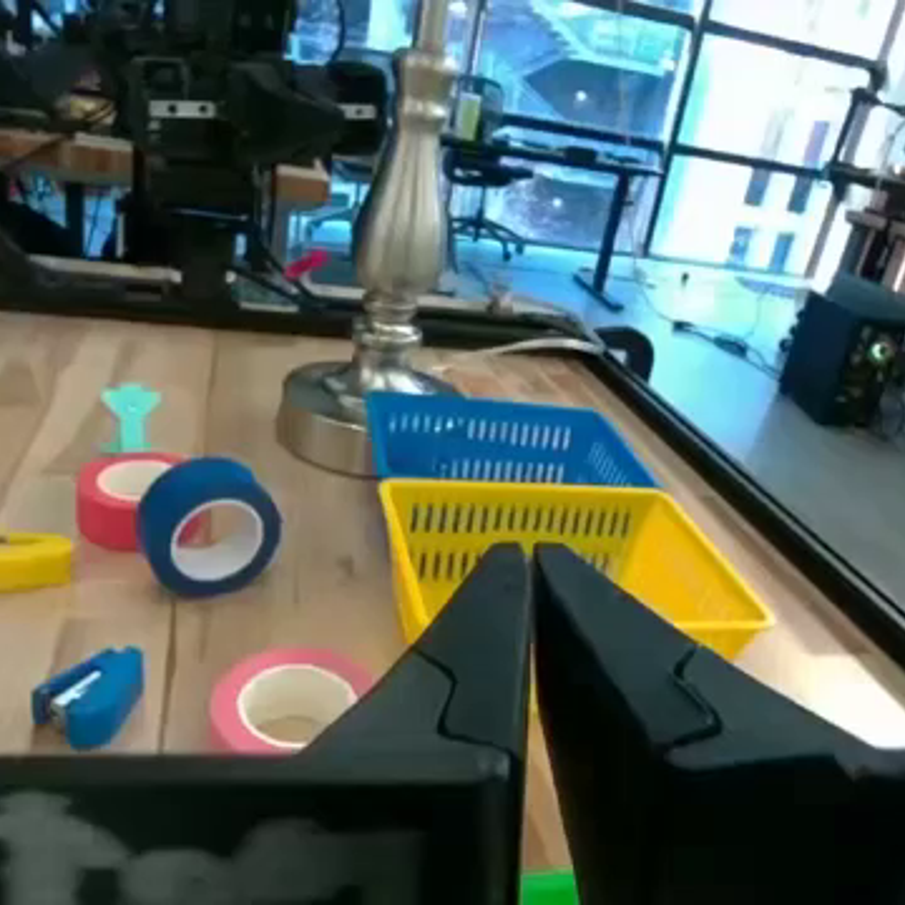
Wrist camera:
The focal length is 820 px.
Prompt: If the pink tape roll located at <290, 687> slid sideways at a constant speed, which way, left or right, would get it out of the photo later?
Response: right

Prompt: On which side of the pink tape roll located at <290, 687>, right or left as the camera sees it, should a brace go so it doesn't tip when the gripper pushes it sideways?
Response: left

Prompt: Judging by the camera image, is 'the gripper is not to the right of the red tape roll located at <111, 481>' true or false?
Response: false

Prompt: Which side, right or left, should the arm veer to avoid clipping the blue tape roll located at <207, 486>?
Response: right

